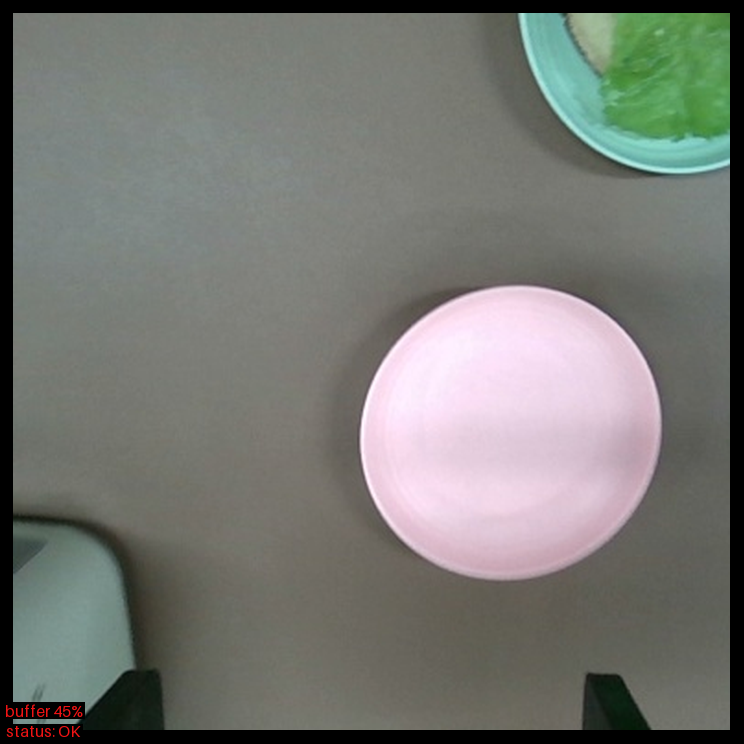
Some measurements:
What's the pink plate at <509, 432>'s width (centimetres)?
~20.3 cm.
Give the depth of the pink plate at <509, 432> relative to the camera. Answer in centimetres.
~49.4 cm.
